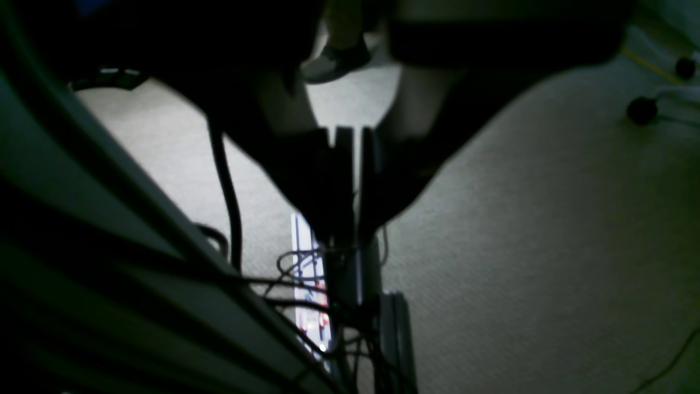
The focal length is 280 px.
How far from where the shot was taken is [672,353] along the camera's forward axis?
1.587 ft

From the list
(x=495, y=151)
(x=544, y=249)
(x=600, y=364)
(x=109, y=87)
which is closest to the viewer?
(x=600, y=364)

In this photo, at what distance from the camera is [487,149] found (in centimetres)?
80.4

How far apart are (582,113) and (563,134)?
124mm

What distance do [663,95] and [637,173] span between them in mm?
424

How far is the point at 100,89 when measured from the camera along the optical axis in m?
1.225

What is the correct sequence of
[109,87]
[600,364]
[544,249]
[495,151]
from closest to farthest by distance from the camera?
[600,364], [544,249], [495,151], [109,87]

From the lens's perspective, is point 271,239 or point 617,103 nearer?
point 271,239

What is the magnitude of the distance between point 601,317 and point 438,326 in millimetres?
291

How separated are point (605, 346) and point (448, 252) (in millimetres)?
286

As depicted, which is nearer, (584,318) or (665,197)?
(584,318)

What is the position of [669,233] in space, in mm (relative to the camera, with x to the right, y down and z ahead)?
(684, 82, 615)

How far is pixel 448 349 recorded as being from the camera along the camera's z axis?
0.524m

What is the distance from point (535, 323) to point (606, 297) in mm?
153

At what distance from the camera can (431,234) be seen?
658 mm

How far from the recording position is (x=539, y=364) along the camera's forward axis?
0.503 meters

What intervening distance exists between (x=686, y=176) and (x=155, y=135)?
1488 millimetres

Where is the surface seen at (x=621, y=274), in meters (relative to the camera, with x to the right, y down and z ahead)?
(0.532, 0.154, 0.577)

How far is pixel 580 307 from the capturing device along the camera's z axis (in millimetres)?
549

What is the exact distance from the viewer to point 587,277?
58.1cm

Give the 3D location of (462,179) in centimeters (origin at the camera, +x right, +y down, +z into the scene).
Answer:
(29.9, -4.1, 75.0)

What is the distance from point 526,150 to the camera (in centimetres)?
79.3

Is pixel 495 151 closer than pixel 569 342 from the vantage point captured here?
No
